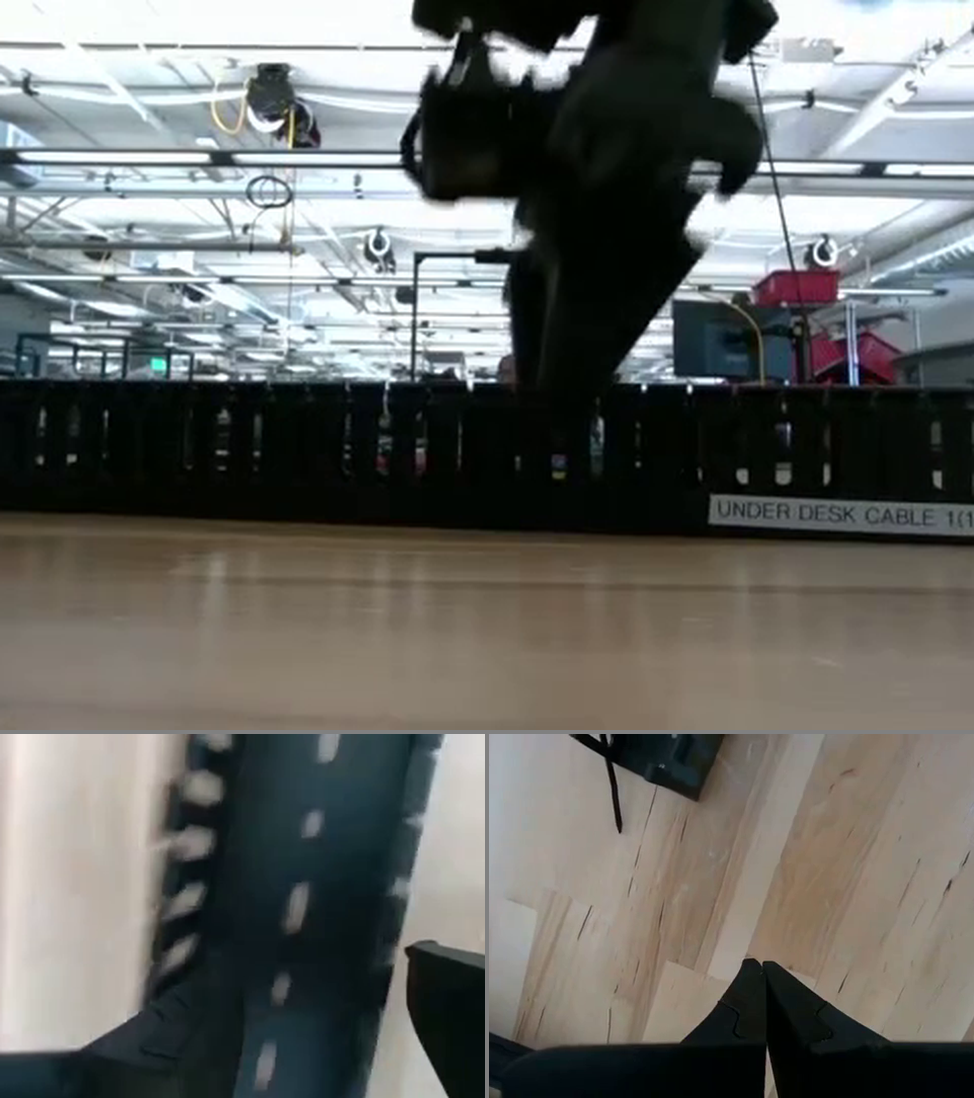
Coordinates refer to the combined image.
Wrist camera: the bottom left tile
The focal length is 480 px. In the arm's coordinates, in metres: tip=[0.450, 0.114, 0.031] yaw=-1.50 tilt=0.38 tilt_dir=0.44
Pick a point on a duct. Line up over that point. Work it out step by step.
Duct: pixel (308, 833)
Where the gripper would land: (330, 943)
Error right in the picture ≈ -0.007 m
Error up in the picture ≈ 0.032 m
Picture right, in the arm's axes = (cos(yaw), sin(yaw)) = (cos(-1.50), sin(-1.50)) = (0.071, -0.997)
Picture up, in the arm's axes = (-sin(yaw), cos(yaw)) = (0.997, 0.071)
Move = error right * picture right + error up * picture up = -0.007 * (0.071, -0.997) + 0.032 * (0.997, 0.071) = (0.031, 0.009) m
Goal = tip + move = (0.450, 0.114) + (0.031, 0.009) = (0.481, 0.123) m
Length of the move = sqrt(0.031^2 + 0.009^2) = 0.032 m
Already lined up (within 0.02 m)? 0.032 >= 0.02, so no
